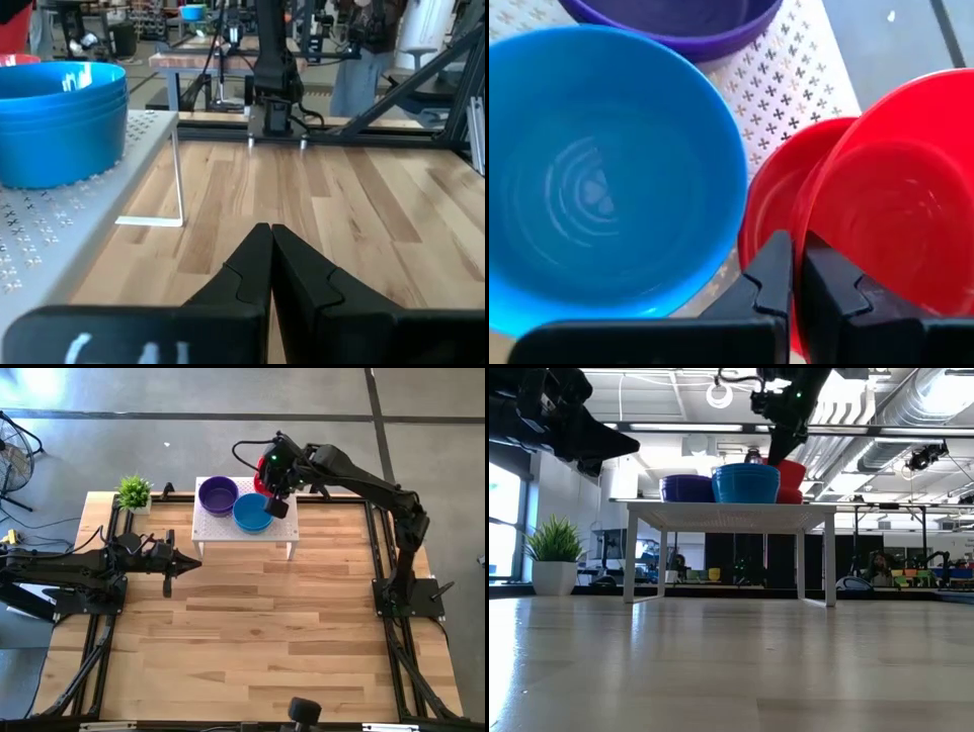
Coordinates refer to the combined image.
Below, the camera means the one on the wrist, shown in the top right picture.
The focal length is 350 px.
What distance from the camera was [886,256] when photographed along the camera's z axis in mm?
147

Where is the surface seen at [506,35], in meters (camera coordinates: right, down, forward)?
(-0.117, -0.077, 0.193)

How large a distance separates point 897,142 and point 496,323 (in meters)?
0.158

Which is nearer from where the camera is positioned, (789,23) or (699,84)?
(699,84)

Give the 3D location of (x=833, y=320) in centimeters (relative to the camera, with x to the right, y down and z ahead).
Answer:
(1.9, 2.6, 6.4)

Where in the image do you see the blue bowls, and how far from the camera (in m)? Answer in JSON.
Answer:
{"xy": [574, 184], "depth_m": 0.178}

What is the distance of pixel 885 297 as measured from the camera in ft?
0.205

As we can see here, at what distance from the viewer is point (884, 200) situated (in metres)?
0.146

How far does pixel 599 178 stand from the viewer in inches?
7.11

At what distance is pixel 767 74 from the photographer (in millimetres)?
230

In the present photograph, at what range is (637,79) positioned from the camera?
0.516 ft

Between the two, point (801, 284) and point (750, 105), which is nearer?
point (801, 284)

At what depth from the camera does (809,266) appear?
0.081m

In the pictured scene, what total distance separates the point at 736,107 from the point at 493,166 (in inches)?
5.06

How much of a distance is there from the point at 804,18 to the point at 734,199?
17.0 cm

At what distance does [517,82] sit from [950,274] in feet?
0.659

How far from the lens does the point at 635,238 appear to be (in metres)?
0.179

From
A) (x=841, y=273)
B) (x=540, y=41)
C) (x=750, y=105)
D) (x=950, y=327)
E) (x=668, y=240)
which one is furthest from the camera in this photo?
(x=750, y=105)
